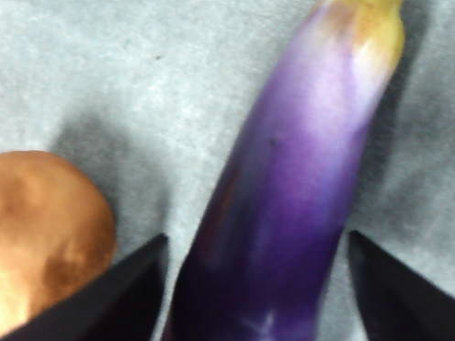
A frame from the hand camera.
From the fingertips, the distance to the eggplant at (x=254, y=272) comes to 0.032 metres.
